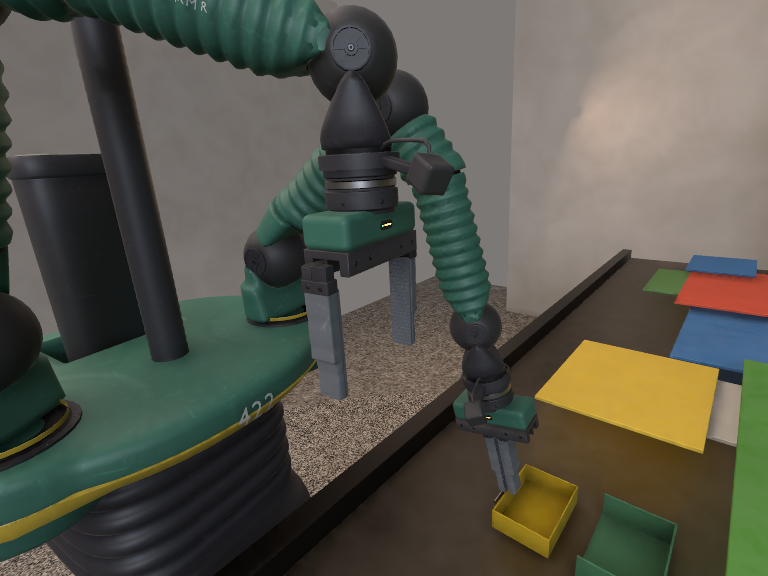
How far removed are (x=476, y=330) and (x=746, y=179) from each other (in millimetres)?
2829

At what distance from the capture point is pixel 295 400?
247.8 cm

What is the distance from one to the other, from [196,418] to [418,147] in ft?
1.329

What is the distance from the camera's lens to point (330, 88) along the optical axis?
316mm

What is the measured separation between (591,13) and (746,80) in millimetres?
1005

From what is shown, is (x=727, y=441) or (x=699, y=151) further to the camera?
(x=699, y=151)

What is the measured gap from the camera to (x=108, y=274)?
63.4 cm

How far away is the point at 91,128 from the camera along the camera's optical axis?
3.158m

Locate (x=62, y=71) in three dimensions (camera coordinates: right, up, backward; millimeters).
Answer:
(-2332, 1571, -2979)

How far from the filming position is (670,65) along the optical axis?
2.503 m

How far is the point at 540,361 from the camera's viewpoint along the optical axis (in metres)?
1.081

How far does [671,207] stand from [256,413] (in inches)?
120.27

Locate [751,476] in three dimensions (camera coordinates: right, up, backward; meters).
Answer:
(0.504, -0.258, -0.563)

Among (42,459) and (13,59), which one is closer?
(42,459)

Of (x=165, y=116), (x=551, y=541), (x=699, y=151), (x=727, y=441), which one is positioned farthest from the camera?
(x=165, y=116)

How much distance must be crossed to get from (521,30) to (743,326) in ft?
9.030

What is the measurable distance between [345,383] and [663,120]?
3.093 metres

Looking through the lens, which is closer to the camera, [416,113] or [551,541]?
[416,113]

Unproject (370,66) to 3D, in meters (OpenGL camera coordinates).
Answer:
(-0.010, 0.163, -0.303)

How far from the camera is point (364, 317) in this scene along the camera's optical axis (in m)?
3.731

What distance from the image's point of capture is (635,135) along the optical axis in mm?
2711

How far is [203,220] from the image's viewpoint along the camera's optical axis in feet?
12.851

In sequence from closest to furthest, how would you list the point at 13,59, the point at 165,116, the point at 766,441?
the point at 766,441 < the point at 13,59 < the point at 165,116
